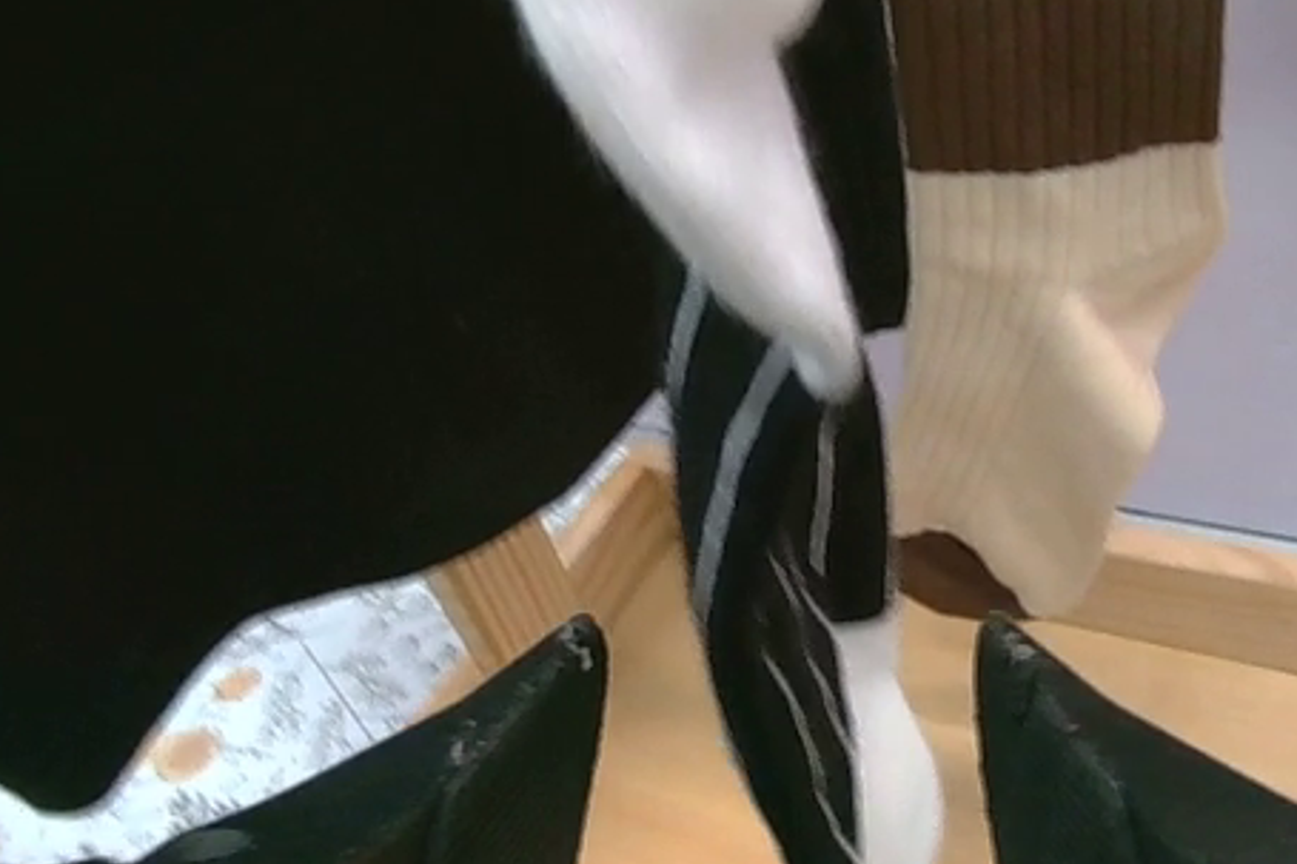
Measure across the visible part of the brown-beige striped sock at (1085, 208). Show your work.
Real size ≈ 7.7 cm
Opposite edges: (910, 208), (1221, 208)
Apparent size = 1221 - 910 = 311 px
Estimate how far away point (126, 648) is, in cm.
24.9
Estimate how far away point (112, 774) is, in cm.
25.6
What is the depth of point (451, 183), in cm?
24.7
